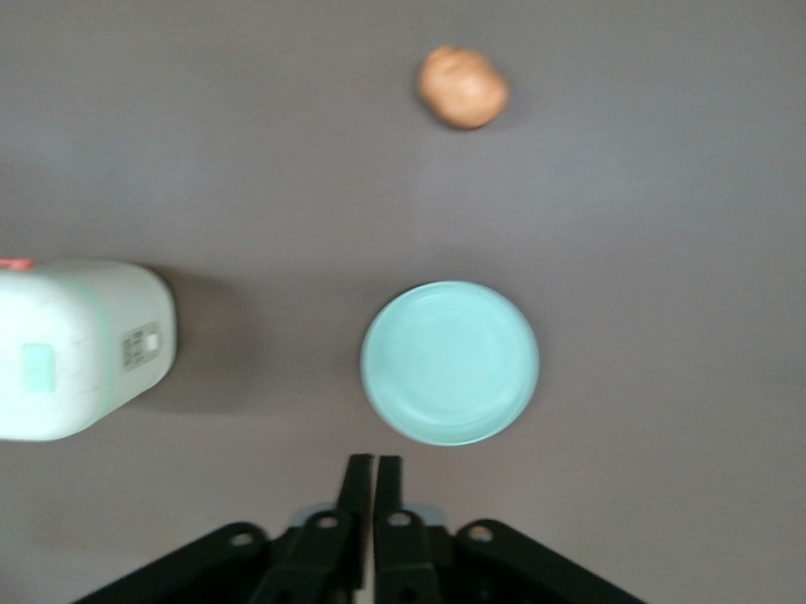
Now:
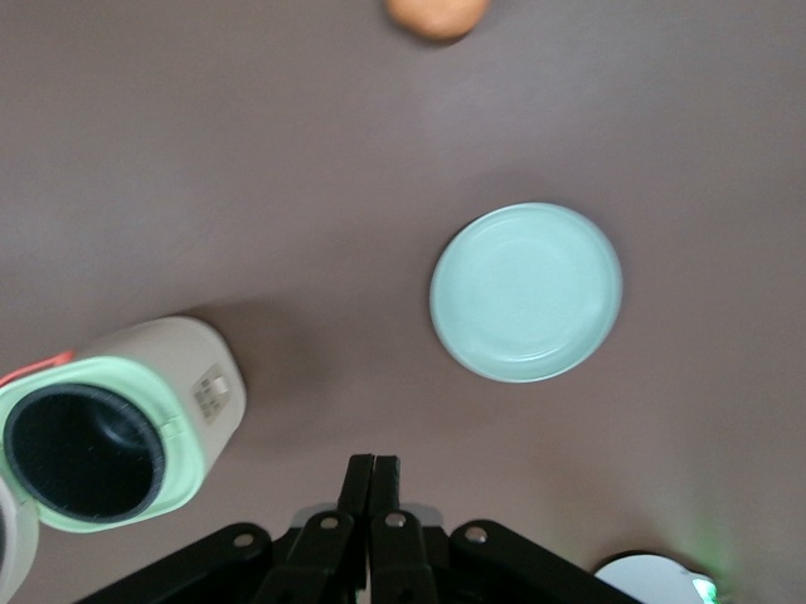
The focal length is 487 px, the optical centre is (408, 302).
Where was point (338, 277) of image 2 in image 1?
[295, 287]
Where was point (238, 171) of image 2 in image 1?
[245, 165]
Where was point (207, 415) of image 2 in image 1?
[126, 363]
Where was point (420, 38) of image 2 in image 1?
[435, 117]
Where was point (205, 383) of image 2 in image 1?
[138, 334]
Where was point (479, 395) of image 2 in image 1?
[379, 438]
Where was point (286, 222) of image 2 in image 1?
[269, 223]
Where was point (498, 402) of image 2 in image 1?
[394, 450]
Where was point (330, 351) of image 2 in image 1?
[263, 349]
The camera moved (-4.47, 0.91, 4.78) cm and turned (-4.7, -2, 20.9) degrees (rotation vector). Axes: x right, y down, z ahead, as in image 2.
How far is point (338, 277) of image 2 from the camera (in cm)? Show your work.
In image 1: (295, 287)
Lens distortion: small
Without the rotation = (295, 287) rotated by (4.7, 2, -20.9) degrees = (307, 286)
Shift in x = 307 - 338 = -31 px
Pixels from centre = 307 - 408 = -101 px
Depth = (focal length · move right - pixels from centre · move ahead) / shift = (487 · (-4.47) - (-101) · 4.78) / (-31) = (-2176.89 - (-482.78)) / (-31) = -1694.11 / (-31) = 54.6 cm
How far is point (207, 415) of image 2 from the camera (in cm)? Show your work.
In image 1: (126, 363)
Lens distortion: small
Without the rotation = (126, 363) rotated by (4.7, 2, -20.9) degrees = (183, 413)
Shift in x = 183 - 207 = -24 px
Pixels from centre = 183 - 408 = -225 px
Depth = (focal length · move right - pixels from centre · move ahead) / shift = (487 · (-4.47) - (-225) · 4.78) / (-24) = (-2176.89 - (-1075.5)) / (-24) = -1101.39 / (-24) = 45.9 cm
